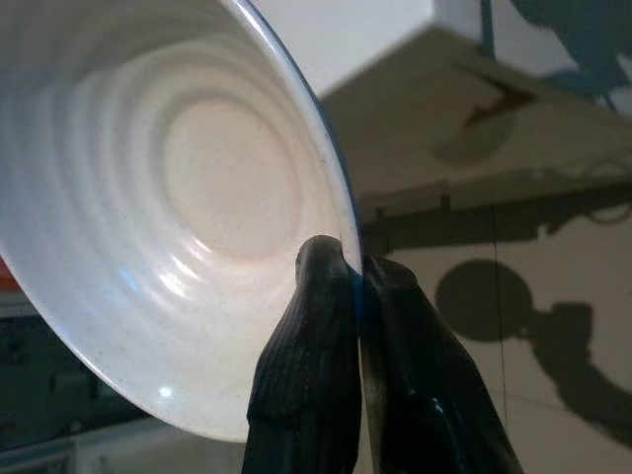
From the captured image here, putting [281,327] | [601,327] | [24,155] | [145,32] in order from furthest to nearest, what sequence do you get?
1. [601,327]
2. [24,155]
3. [145,32]
4. [281,327]

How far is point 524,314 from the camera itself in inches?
35.48

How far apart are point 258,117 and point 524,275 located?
915mm

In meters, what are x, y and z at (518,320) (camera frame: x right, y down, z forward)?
(0.451, 0.188, 0.912)

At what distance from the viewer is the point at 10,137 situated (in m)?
0.146

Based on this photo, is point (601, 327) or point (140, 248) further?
point (601, 327)

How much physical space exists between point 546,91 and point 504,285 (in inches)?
29.29

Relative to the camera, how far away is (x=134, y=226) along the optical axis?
0.171 m

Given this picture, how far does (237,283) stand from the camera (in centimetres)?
16.3

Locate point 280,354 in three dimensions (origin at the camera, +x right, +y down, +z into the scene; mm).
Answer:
(-6, 18, 63)

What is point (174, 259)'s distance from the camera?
173mm

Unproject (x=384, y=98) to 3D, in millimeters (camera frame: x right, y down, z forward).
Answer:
(40, -89, 255)

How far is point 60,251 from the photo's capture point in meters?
0.167

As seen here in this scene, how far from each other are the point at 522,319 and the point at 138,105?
3.114 feet

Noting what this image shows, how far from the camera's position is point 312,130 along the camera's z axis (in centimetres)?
7.5

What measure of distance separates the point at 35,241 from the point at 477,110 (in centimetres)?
28.8

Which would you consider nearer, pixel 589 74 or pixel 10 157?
pixel 10 157

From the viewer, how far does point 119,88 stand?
0.142 m

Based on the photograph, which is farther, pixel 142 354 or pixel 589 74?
pixel 589 74

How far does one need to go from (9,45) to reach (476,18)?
186mm

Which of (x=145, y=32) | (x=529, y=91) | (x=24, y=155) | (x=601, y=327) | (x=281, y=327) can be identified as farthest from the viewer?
(x=601, y=327)

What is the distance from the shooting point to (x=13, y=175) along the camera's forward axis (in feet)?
0.503
